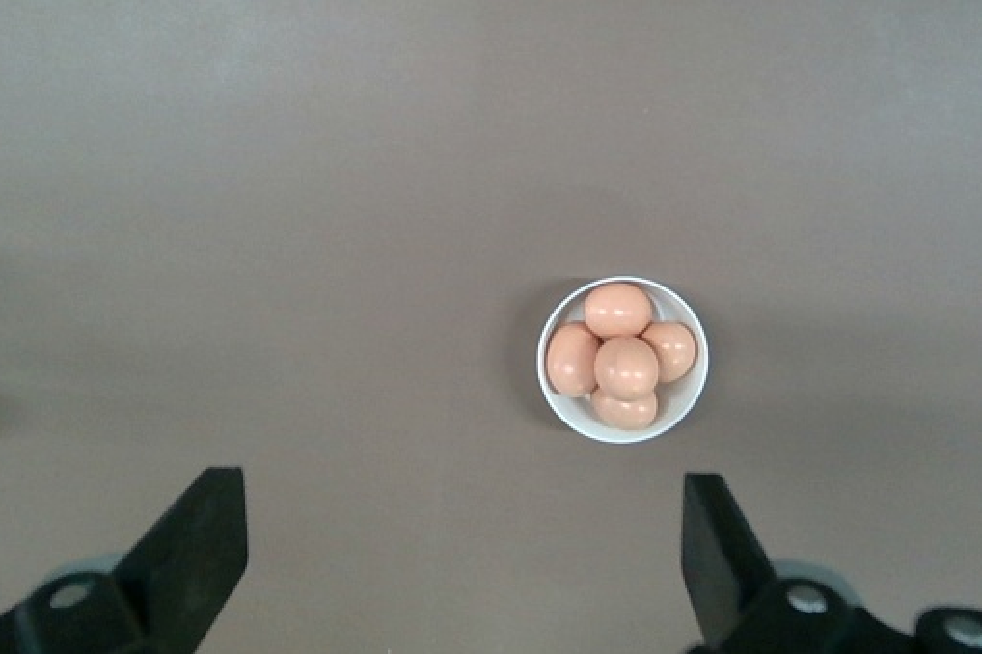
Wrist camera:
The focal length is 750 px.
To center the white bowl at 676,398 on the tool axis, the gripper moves 12.5 cm right and 11.1 cm down.
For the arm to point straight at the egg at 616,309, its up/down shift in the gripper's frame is 4.4 cm down.
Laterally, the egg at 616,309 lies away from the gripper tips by 8.0 cm right.
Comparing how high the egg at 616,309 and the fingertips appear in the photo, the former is higher.
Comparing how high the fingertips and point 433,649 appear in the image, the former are higher.
